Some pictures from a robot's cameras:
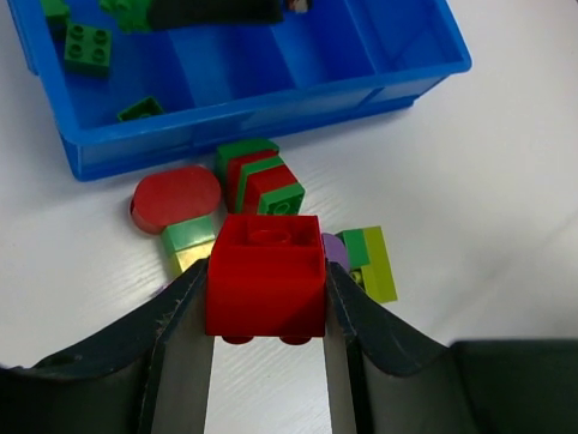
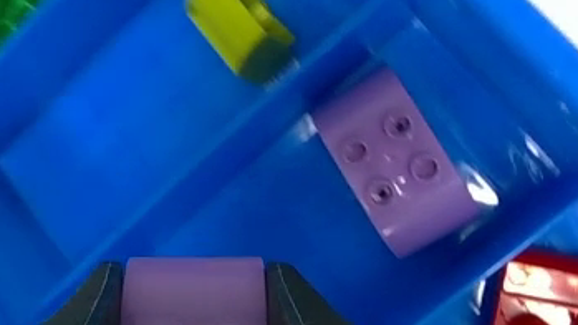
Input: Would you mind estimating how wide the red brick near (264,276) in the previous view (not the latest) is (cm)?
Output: 3.1 cm
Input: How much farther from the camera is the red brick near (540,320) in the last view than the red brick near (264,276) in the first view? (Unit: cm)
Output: 9.3 cm
